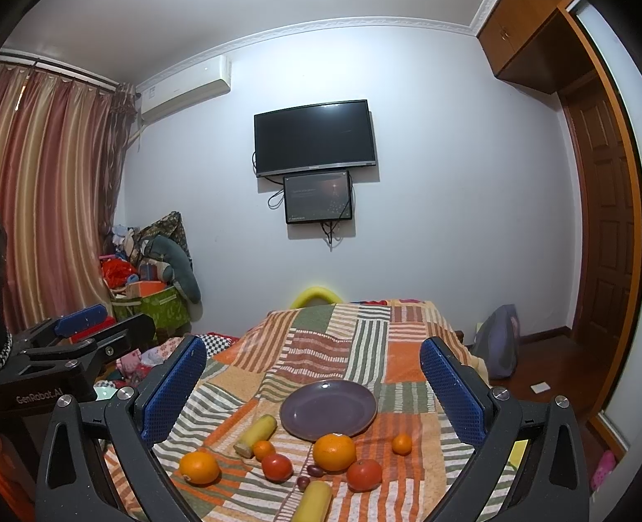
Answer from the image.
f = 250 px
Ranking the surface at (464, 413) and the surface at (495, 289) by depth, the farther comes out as the surface at (495, 289).
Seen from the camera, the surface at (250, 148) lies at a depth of 1.5 m.
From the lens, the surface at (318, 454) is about 0.3 m away.
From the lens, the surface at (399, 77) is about 1.3 m away.
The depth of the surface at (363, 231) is 1.5 m.
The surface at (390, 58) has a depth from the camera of 1.3 m.
